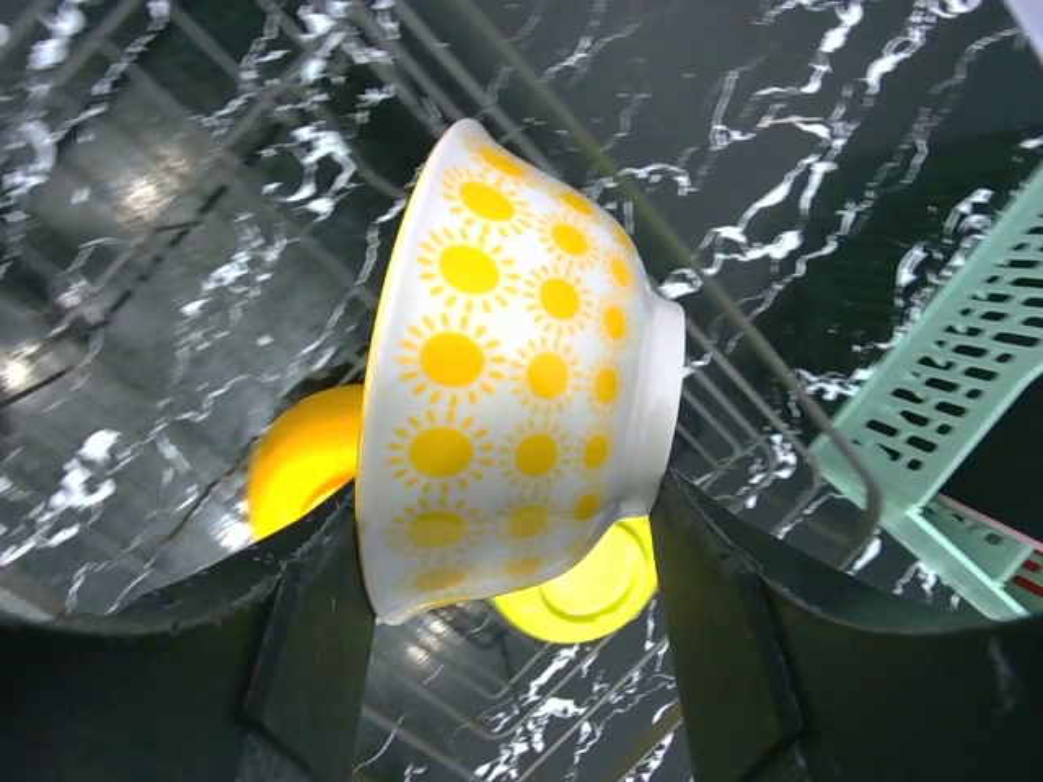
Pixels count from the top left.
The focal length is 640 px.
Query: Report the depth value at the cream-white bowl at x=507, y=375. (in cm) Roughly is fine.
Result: Looking through the camera, the cream-white bowl at x=507, y=375 is about 11 cm away.
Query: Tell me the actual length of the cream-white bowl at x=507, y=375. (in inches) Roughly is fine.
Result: A ruler laid along the cream-white bowl at x=507, y=375 would read about 3 in.
